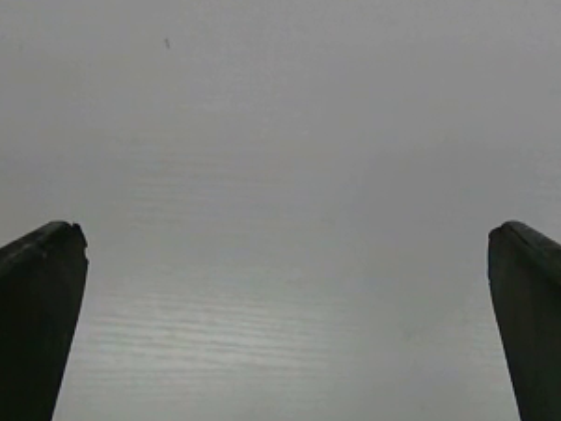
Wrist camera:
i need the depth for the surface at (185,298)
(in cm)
36.6
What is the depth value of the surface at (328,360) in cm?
35.4
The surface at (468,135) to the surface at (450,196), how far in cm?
3.6
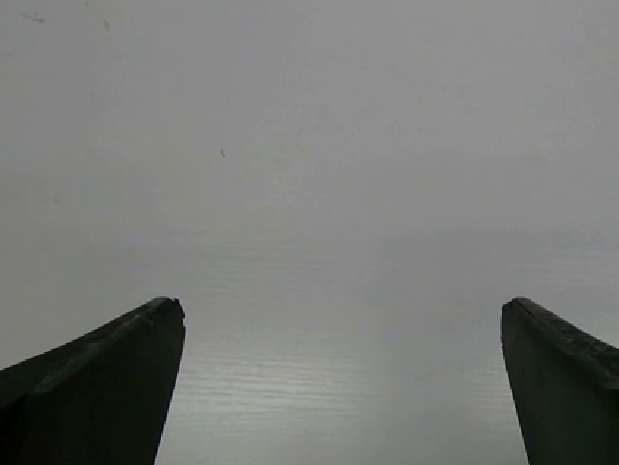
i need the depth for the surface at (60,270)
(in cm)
38.6
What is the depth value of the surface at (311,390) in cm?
34.7
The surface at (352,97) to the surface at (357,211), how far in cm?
8.9
